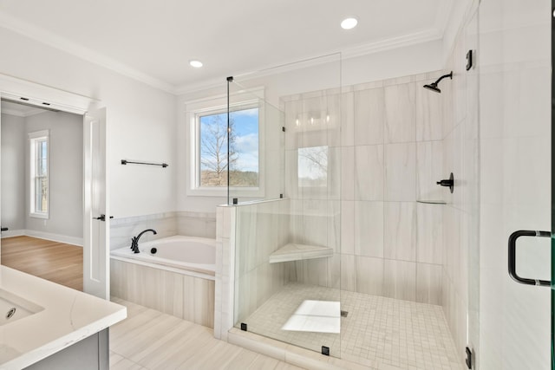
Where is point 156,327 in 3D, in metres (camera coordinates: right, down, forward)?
(-1.00, 1.18, 2.09)

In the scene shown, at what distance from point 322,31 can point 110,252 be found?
3057 mm

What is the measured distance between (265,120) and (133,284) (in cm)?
206

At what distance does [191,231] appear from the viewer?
347 centimetres

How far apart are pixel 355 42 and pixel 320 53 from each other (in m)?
0.37

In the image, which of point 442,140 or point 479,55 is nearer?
point 479,55

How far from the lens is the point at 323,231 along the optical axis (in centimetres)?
192

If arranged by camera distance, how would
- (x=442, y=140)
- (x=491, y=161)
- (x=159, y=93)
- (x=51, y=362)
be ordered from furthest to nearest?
(x=159, y=93) > (x=442, y=140) > (x=491, y=161) > (x=51, y=362)

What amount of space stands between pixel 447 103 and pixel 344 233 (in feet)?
4.71

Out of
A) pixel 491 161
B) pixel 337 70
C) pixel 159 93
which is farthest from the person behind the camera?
pixel 159 93

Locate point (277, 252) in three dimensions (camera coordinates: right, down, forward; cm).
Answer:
(0, 54, 204)

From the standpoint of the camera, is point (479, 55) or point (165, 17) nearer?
point (479, 55)

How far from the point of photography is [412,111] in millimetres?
2318

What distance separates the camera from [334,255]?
194cm

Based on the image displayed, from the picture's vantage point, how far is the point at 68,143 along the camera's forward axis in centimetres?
436

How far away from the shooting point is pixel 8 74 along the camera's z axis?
2066 millimetres

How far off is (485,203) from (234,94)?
1836 millimetres

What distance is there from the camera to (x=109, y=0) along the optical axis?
1.85 meters

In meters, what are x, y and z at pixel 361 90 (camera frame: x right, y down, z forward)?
(0.83, -0.94, 2.51)

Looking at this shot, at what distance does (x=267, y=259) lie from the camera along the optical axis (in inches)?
81.4

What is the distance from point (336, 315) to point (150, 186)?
2.63m

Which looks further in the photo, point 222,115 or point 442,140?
point 222,115

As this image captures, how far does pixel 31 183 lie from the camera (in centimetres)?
494
